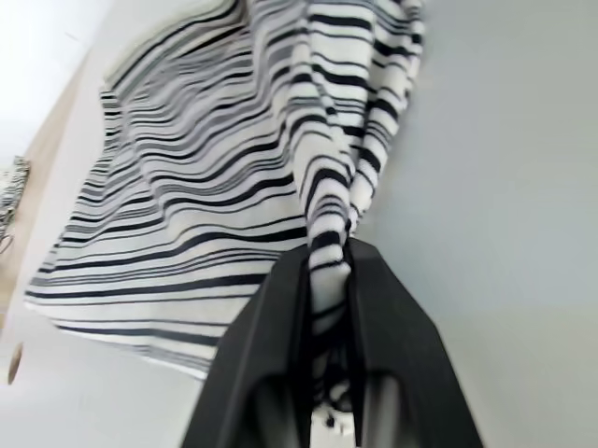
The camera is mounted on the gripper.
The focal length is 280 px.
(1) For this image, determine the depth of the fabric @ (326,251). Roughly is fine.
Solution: About 7 cm.
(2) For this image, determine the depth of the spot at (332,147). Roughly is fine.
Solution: About 9 cm.
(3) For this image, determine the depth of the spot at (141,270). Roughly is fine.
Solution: About 16 cm.
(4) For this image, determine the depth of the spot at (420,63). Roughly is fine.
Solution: About 11 cm.
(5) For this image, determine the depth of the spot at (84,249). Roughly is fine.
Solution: About 21 cm.
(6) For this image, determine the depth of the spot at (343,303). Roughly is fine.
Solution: About 7 cm.
